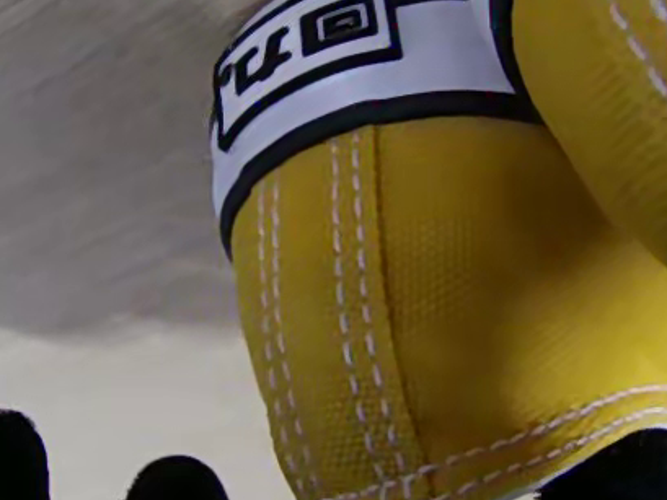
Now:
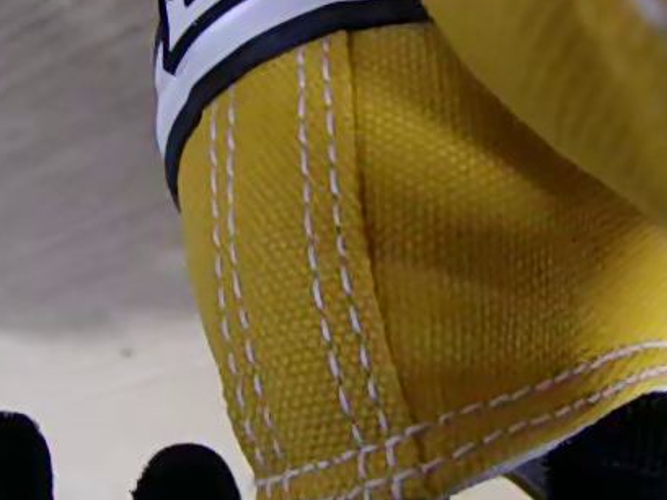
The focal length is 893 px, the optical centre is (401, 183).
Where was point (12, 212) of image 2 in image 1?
[207, 275]
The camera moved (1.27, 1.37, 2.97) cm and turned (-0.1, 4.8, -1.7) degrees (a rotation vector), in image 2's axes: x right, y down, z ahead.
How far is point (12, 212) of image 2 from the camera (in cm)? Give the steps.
In image 1: (207, 275)
Lens distortion: small
With the camera's turn undone = (207, 275) rotated by (0.1, -4.8, 1.7) degrees = (124, 268)
Disparity in x = 124 − 12 = 112 px
Pixels from centre = 124 − 401 = -277 px
Depth = (focal length × move right − pixels from centre × move ahead) ÷ disparity = (893 × 1.27 − (-277) × 2.97) ÷ 112 = (1134.11 − (-822.69)) ÷ 112 = 1956.8 ÷ 112 = 17.5 cm
